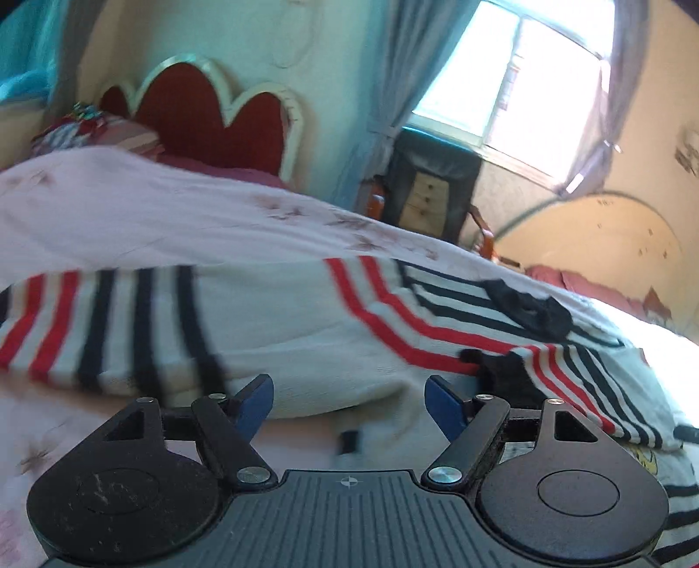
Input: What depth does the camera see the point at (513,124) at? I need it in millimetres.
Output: I'd estimate 1374 millimetres.
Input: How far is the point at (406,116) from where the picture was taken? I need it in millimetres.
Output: Depth: 1304 millimetres.
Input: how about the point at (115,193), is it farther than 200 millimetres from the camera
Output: Yep
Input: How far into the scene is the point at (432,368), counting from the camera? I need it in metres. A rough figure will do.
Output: It's roughly 0.25 metres from the lens.
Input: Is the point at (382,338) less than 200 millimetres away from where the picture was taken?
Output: Nope
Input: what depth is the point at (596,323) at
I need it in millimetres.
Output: Estimated at 428 millimetres.
